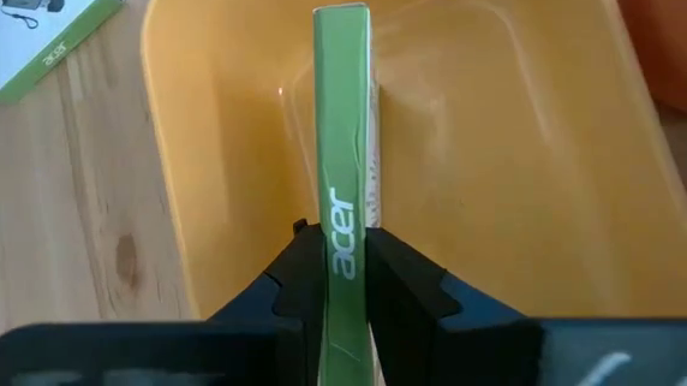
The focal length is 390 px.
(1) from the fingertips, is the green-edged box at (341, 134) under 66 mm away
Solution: yes
